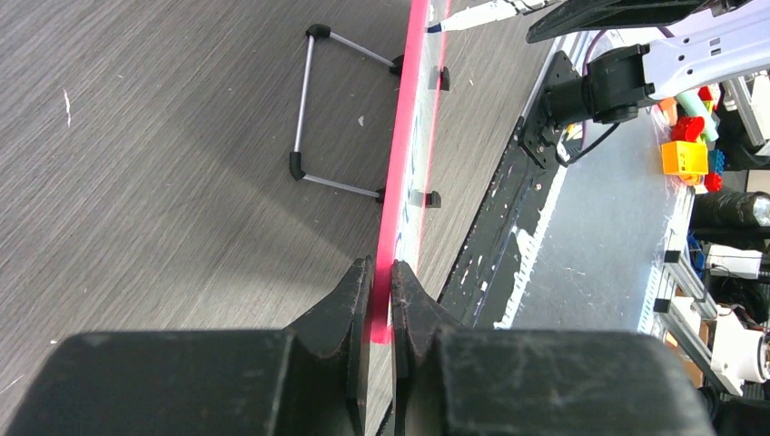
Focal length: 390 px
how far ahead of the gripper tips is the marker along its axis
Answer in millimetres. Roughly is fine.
Approximately 111 mm.
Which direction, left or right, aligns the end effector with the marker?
That's right.
